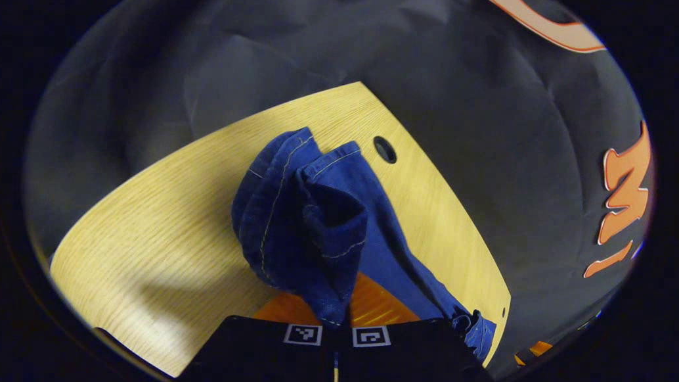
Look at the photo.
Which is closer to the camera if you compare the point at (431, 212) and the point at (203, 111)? the point at (431, 212)
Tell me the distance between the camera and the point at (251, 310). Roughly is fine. 12 centimetres
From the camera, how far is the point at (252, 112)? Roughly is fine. 45 centimetres
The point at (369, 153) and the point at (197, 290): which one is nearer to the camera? the point at (197, 290)
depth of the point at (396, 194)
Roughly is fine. 31 centimetres
